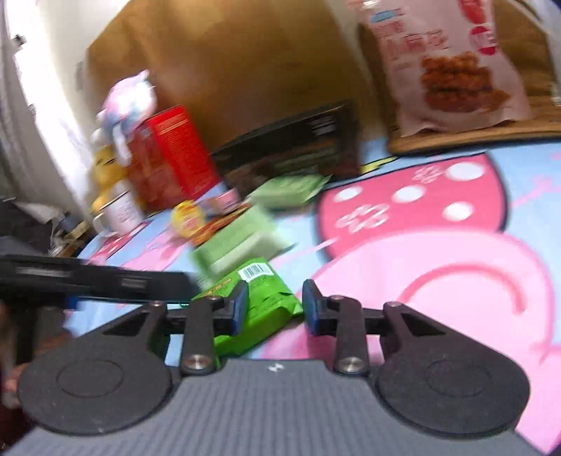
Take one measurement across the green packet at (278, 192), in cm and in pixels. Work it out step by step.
Real size ≈ 8.2 cm
Edge pixels: (248, 195), (321, 189)
Size in pixels = √((321 − 248)² + (195 − 189)²) = 73 px
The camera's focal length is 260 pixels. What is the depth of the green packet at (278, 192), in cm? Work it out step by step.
Distance from the camera = focal length × real size / size in pixels = 260 × 8.2 / 73 = 29.2 cm
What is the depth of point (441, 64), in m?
0.226
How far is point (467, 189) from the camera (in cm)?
17.3
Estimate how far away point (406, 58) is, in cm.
25.7
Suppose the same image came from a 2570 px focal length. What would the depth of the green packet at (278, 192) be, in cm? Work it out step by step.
Distance from the camera = focal length × real size / size in pixels = 2570 × 8.2 / 73 = 288.7 cm
